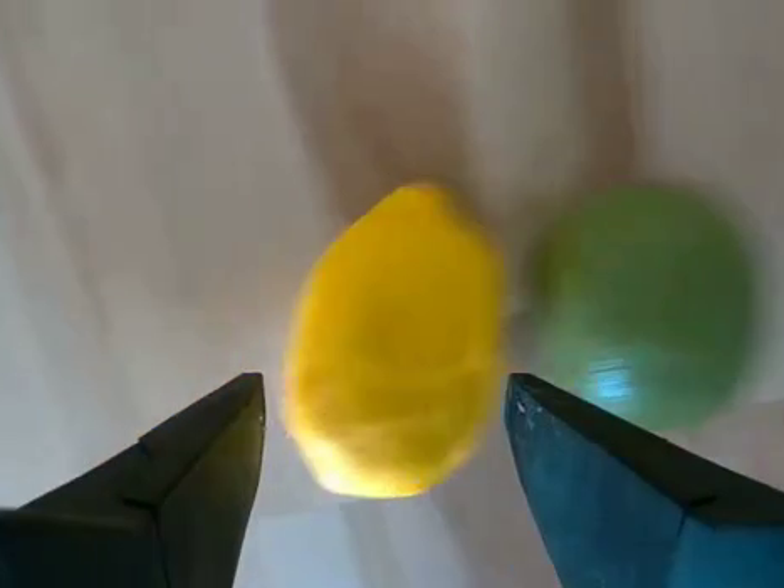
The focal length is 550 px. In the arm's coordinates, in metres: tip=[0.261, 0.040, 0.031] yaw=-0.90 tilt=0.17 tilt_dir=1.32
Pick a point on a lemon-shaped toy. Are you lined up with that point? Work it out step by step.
Lemon-shaped toy: at (397, 341)
Going straight down, the gripper lands at: (392, 401)
Offset right in the picture ≈ 0.000 m
Offset up in the picture ≈ 0.013 m
Picture right, in the arm's axes = (cos(yaw), sin(yaw)) = (cos(-0.90), sin(-0.90)) = (0.622, -0.783)
Picture up, in the arm's axes = (-sin(yaw), cos(yaw)) = (0.783, 0.622)
Move = offset right × picture right + offset up × picture up = 0.000 × (0.622, -0.783) + 0.013 × (0.783, 0.622) = (0.010, 0.008) m
Goal = tip + move = (0.261, 0.040) + (0.010, 0.008) = (0.271, 0.048) m
Length of the move = √(0.010² + 0.008²) = 0.013 m
Lined up (within 0.02 m)? 0.013 < 0.02, so yes
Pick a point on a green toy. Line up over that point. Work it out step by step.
Green toy: at (645, 303)
Going straight down, the gripper lands at: (392, 401)
Offset right in the picture ≈ 0.048 m
Offset up in the picture ≈ 0.020 m
Picture right, in the arm's axes = (cos(yaw), sin(yaw)) = (cos(-0.90), sin(-0.90)) = (0.622, -0.783)
Picture up, in the arm's axes = (-sin(yaw), cos(yaw)) = (0.783, 0.622)
Move = offset right × picture right + offset up × picture up = 0.048 × (0.622, -0.783) + 0.020 × (0.783, 0.622) = (0.046, -0.025) m
Goal = tip + move = (0.261, 0.040) + (0.046, -0.025) = (0.307, 0.015) m
Length of the move = √(0.046² + (-0.025)²) = 0.052 m
Lined up before the move (within 0.02 m)? 0.052 ≥ 0.02, so no
